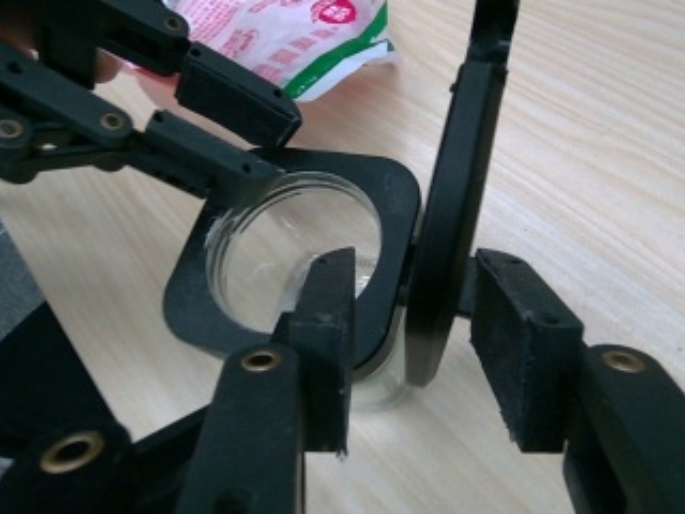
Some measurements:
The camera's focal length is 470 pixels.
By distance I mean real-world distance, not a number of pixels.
Can you estimate how far point (238, 165) is from point (448, 457)? Tell me briefly.
Somewhere around 13.8 cm.
How far is point (609, 251) from me, looking through this camera? Tell me briefly.
Its depth is about 20.4 cm.
Need depth of point (215, 185) from the camera. Tell me briefly.
About 14.7 cm from the camera.
In this picture, how far from the camera is point (397, 313)? Tell me briefly.
About 13.3 cm from the camera.
